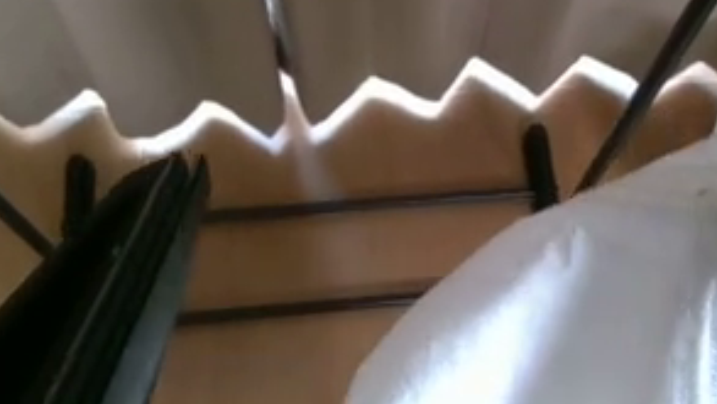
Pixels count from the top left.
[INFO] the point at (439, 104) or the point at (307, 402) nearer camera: the point at (307, 402)
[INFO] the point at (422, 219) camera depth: 134 centimeters
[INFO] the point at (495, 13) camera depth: 125 centimeters
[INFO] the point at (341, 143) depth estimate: 139 centimeters
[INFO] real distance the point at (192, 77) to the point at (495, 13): 48 centimeters
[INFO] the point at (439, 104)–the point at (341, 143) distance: 19 centimeters
